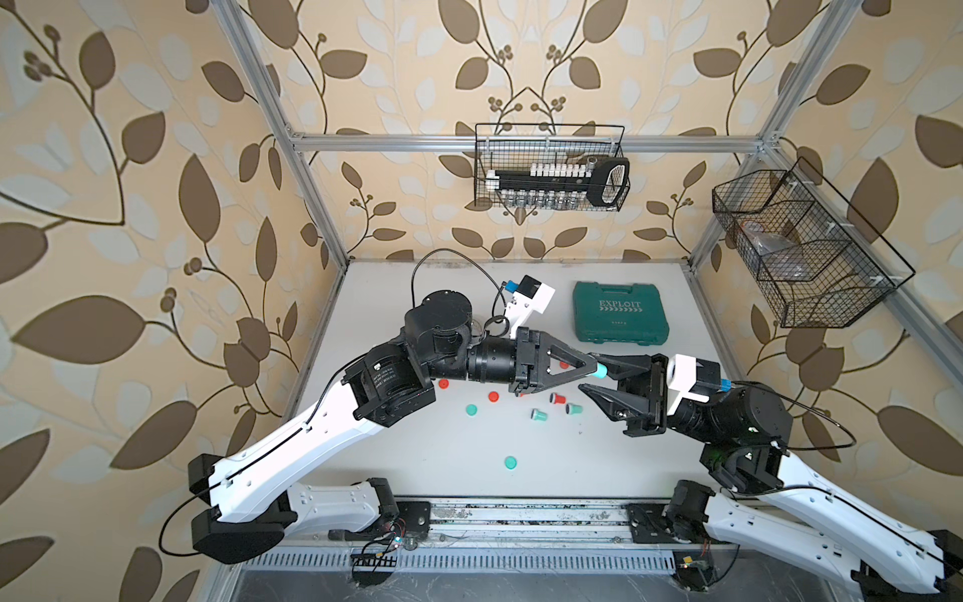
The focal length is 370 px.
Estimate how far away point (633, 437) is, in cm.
47.2
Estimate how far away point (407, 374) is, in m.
0.416
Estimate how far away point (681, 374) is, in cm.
39.1
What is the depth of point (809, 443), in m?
0.816
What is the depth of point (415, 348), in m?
0.399
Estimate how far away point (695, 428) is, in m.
0.472
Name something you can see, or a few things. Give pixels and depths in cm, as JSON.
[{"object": "plastic bag in basket", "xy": [780, 255], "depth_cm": 70.7}]
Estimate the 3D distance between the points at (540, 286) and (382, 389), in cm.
23.1
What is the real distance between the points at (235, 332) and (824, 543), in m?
1.086
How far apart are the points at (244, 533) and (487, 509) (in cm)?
50.0
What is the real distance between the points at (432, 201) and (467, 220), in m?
0.122
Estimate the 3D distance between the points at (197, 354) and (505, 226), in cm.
81.5
